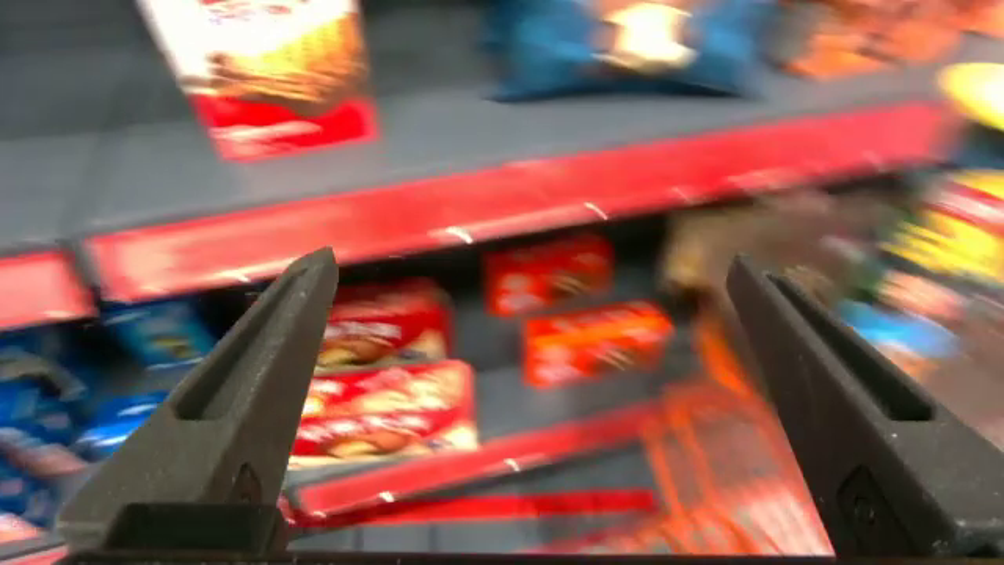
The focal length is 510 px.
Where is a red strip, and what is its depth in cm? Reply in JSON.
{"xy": [527, 449], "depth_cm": 65.0}
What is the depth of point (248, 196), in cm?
32.0
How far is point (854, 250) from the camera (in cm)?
36.9
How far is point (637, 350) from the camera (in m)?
0.665
